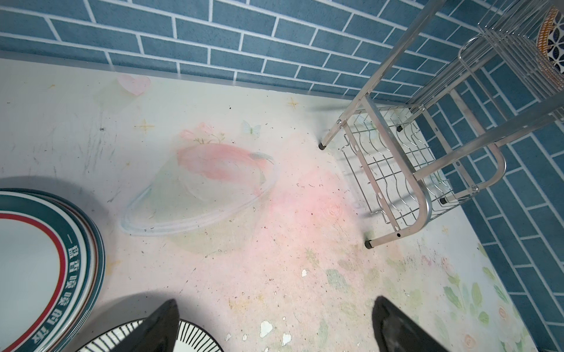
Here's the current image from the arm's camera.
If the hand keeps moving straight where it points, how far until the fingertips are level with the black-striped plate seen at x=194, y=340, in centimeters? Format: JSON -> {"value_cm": 7.3}
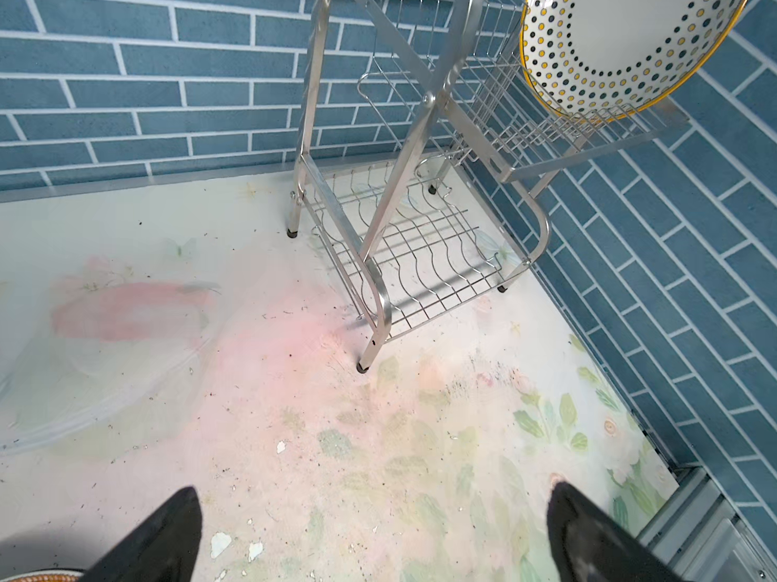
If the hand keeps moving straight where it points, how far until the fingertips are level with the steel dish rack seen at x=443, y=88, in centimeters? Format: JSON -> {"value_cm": 19.5}
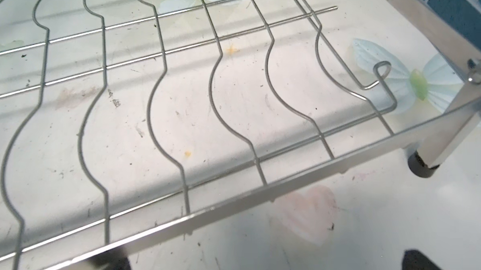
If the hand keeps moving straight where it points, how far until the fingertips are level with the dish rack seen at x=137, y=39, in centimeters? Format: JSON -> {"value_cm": 18.5}
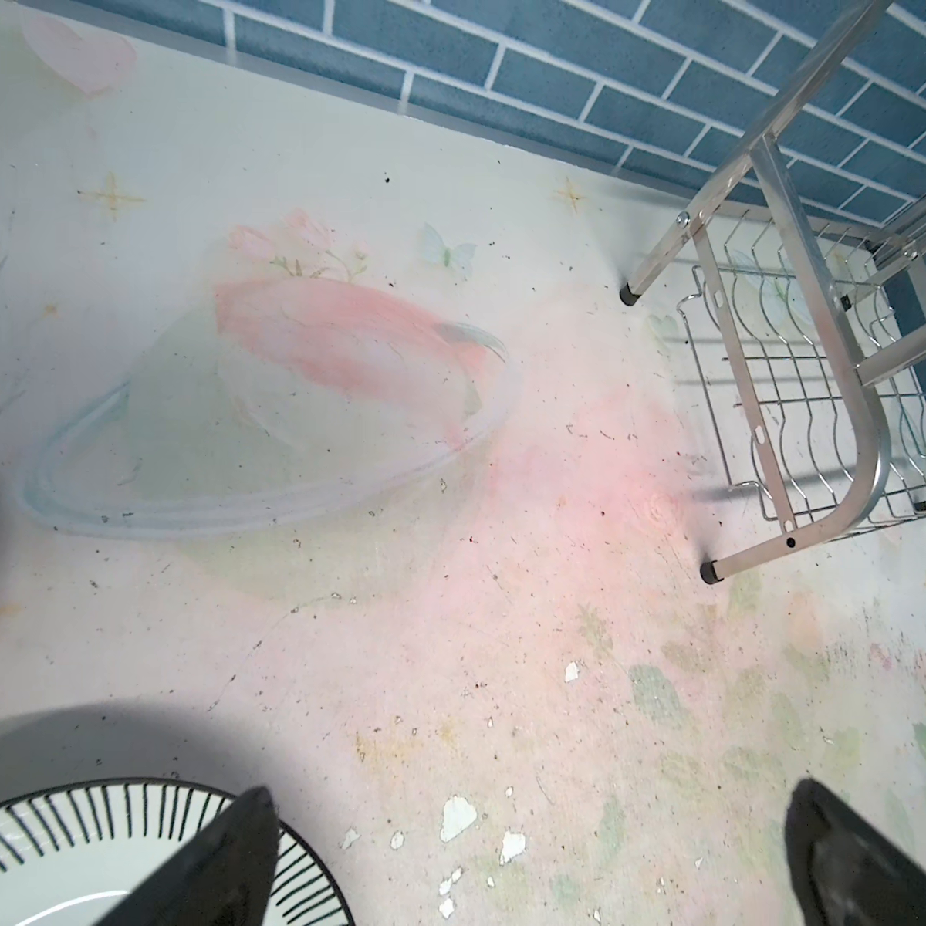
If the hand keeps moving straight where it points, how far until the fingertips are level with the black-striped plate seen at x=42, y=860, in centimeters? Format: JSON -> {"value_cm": 5.8}
